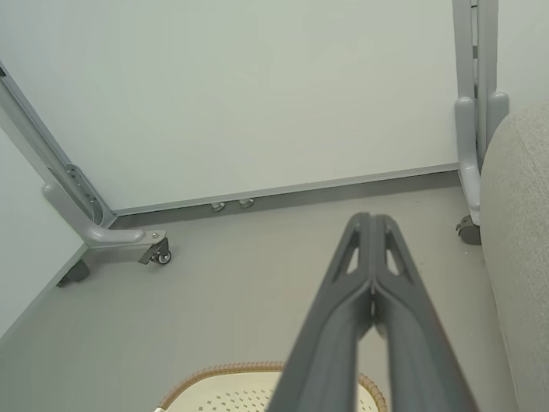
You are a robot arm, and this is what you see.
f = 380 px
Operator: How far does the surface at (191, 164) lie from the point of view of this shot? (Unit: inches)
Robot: 41.6 in from the camera.
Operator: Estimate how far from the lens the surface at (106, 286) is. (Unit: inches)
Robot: The surface at (106, 286) sits about 43.1 in away.
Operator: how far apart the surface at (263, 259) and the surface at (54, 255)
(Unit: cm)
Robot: I'd say 50.7 cm.
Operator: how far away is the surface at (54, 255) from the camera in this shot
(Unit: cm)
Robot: The camera is 103.7 cm from the surface at (54, 255).
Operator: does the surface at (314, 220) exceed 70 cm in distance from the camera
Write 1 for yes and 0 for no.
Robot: 1
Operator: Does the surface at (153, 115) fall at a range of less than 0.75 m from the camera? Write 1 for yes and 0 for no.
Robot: 0
